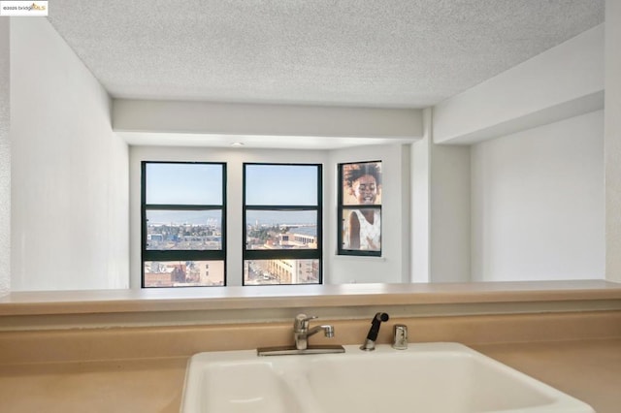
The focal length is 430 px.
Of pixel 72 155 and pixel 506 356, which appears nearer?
pixel 506 356

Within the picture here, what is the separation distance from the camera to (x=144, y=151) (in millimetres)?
5270

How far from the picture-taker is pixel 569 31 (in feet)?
8.89

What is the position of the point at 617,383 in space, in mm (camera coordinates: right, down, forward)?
(734, 423, 1037)

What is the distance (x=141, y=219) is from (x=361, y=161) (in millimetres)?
2827

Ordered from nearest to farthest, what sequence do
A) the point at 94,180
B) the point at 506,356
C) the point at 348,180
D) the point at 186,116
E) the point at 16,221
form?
the point at 506,356
the point at 16,221
the point at 94,180
the point at 186,116
the point at 348,180

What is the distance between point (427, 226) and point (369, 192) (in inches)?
40.5

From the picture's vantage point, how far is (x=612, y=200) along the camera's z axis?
1.68 meters

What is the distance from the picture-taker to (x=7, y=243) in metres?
1.25

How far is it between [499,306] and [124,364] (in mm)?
1081

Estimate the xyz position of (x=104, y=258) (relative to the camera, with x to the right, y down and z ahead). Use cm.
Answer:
(-186, 47, 391)

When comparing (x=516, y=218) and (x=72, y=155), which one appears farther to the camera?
(x=516, y=218)

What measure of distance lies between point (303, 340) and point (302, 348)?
2cm

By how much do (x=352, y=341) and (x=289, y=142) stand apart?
3.93m

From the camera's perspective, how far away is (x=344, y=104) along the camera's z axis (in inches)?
177

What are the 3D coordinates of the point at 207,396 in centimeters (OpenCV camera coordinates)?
(-24, 44, 102)

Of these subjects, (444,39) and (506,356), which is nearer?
(506,356)

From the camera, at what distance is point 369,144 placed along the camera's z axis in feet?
17.5

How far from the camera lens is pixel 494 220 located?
14.2ft

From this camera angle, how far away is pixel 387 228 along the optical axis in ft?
17.1

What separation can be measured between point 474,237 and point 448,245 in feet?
0.98

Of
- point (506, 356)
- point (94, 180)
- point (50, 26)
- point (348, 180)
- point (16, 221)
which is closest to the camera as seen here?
point (506, 356)

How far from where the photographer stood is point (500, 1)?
2.35 meters
